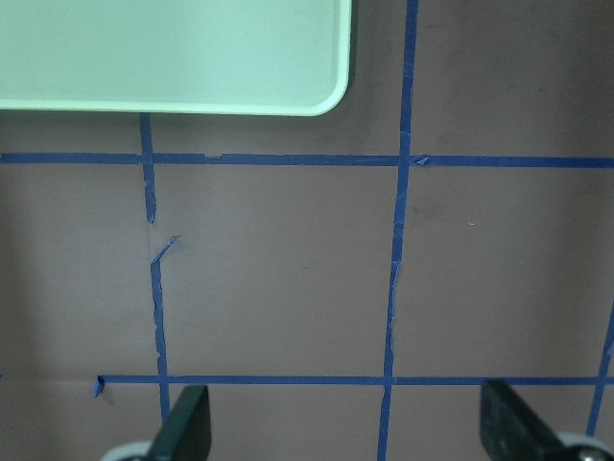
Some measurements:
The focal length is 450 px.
(1) depth check: point [159, 376] beyond point [215, 67]?
Solution: Yes
(2) Give the depth of point [274, 226] relative to the camera. In inches, please. Tell me briefly.
Solution: It's 17.3 inches away.
(3) Range to point [414, 165] in inches? Tell me briefly.
Solution: About 16.7 inches.
(4) How far back from the lens is point [560, 123] in inches? Tell me briefly.
Solution: Somewhere near 16.4 inches.
(5) Please tell me the depth of point [133, 394] as seen from the camera. In inches, please. Tell me briefly.
Solution: 19.2 inches, roughly.
(6) Please estimate how far point [360, 420] lies from point [215, 67]. In inches, please. Tell me briefly.
Solution: 15.7 inches
(7) distance from camera to point [360, 420] in inches? Tell me briefly.
Solution: Close to 19.7 inches.
(8) Based on this photo, what's the distance between point [414, 165] and point [274, 226] in inches? Tell me briefly.
Solution: Approximately 5.8 inches.
